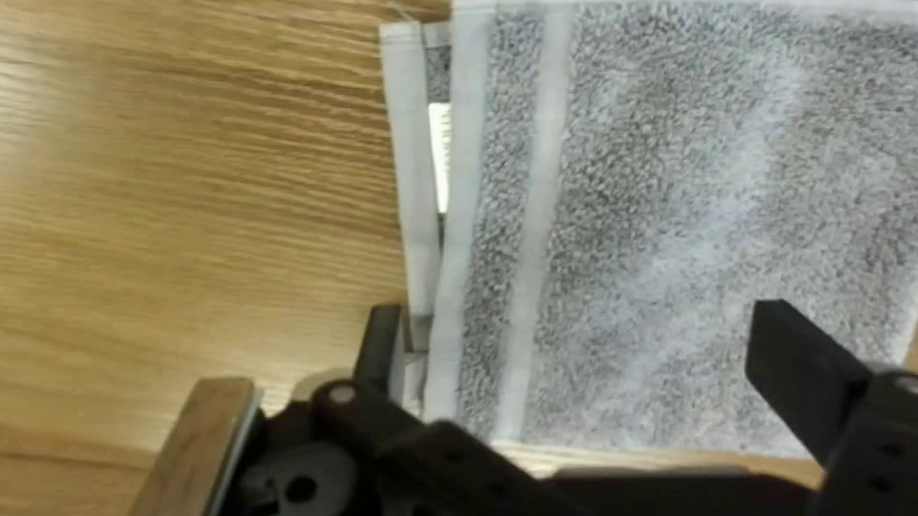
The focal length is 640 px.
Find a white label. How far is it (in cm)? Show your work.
Location: (441, 108)
Opposite edges: (438, 102), (444, 212)
Size in pixels = sqrt((444 - 438)^2 + (212 - 102)^2) = 110 px
Physical size: about 4.2 cm
Distance from the camera = focal length * physical size / size in pixels = 640 * 4.2 / 110 = 24.4 cm
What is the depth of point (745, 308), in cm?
25.9
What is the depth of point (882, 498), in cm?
8.2
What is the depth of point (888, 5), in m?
0.212
